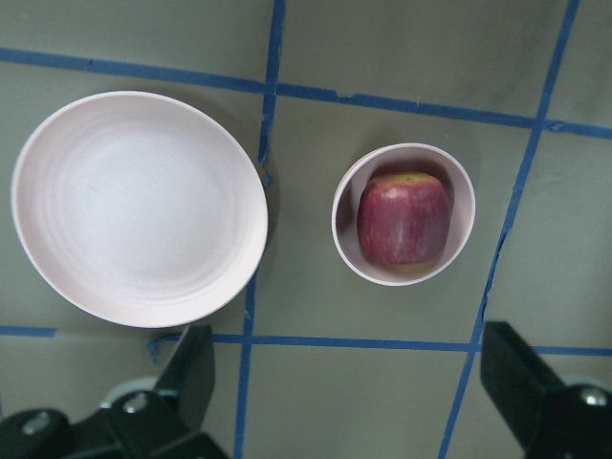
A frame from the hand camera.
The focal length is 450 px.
**To centre the bowl located at x=403, y=157 by extending the frame, which side should I extend, left or right?**
Right.

**Which way should the apple be pushed to move it toward the middle of the photo, right or left?**
Left.

